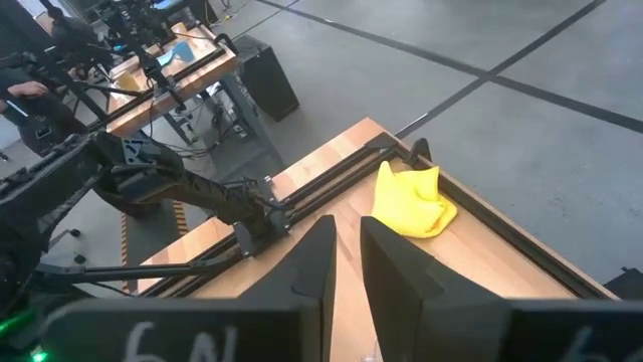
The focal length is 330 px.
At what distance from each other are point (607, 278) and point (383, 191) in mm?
1164

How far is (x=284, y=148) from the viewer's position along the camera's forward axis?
2646mm

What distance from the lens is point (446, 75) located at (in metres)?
2.500

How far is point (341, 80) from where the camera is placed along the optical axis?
3.050 meters

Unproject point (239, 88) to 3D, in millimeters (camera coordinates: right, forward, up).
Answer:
(-516, 2093, 584)

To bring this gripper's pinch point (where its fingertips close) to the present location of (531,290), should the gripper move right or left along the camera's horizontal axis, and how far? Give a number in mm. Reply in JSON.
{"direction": "right", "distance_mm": 309}

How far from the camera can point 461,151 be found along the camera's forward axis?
194.8cm

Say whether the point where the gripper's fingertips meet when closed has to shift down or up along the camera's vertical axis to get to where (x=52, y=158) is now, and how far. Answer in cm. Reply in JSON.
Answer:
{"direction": "up", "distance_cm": 3.8}

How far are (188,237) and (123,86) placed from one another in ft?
5.183

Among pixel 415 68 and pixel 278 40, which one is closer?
pixel 415 68

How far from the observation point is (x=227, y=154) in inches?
101.24

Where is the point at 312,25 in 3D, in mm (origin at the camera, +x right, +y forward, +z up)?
(-101, 4267, 2018)

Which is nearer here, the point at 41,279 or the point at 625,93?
the point at 41,279

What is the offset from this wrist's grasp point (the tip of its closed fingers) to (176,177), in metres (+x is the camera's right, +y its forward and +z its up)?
(-0.201, 0.324, 0.023)

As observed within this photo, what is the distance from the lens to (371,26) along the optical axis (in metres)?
3.620

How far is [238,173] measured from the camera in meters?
2.387

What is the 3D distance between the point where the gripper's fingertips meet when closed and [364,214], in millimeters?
612

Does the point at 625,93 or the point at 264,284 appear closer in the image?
the point at 264,284

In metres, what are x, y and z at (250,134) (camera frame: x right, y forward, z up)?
(-0.549, 2.582, 0.365)

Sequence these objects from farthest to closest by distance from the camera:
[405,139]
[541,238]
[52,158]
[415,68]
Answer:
[415,68] → [405,139] → [541,238] → [52,158]

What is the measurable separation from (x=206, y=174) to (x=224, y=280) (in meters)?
1.892

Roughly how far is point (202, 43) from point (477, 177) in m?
1.875

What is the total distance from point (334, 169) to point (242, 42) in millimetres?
2385

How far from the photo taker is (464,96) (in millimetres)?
2268

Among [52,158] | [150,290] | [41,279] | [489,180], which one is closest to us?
[52,158]

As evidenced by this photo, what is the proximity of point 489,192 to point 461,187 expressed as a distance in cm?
119.5

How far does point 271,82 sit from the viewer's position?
2716 mm
